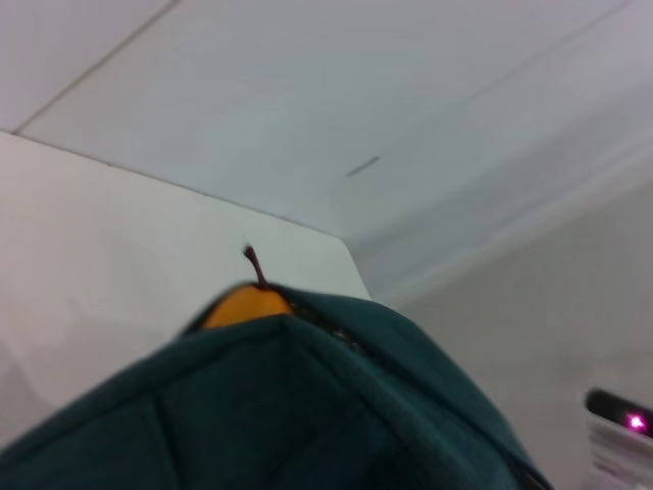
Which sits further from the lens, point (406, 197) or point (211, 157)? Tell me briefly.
Point (406, 197) lies farther out.
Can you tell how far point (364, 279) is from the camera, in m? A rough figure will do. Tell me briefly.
1.25 metres, roughly.
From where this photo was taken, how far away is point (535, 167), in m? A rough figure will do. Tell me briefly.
Looks like 1.01 metres.
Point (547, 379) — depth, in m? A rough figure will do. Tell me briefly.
Somewhere near 1.50 metres.
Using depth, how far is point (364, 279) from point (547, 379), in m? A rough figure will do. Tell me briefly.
0.58 metres
